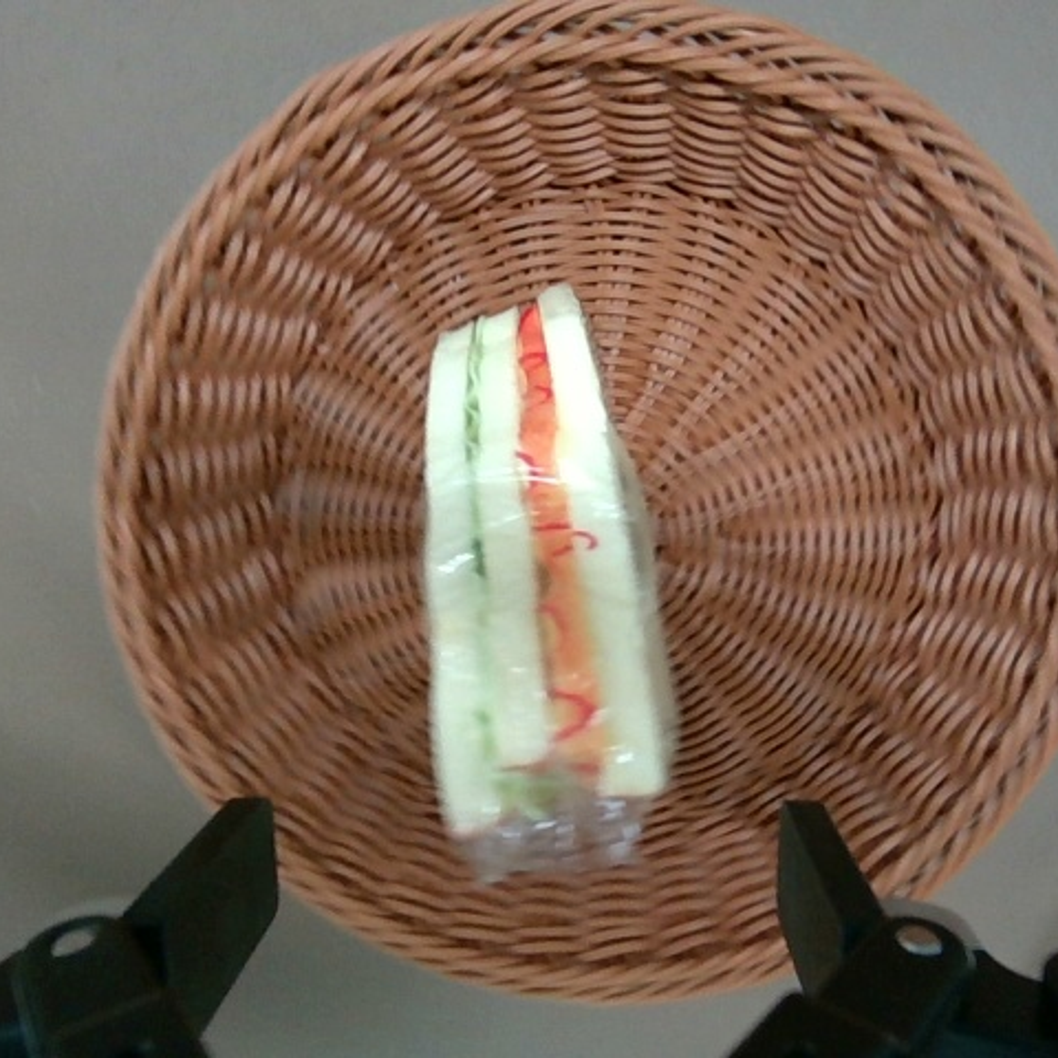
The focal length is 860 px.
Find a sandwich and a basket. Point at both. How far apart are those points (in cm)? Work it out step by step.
Sandwich: at (543, 576), depth ~ 20.1 cm
Basket: at (878, 441), depth ~ 27.3 cm
Gap across the image ~ 11.0 cm
Depth gap = 27.3 - 20.1 = 7.2 cm
Distance = sqrt(gap across the image**2 + depth gap**2) = sqrt(11.0**2 + 7.2**2) = 13.1 cm
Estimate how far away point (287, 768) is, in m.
0.28
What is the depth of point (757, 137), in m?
0.23
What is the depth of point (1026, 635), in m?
0.25
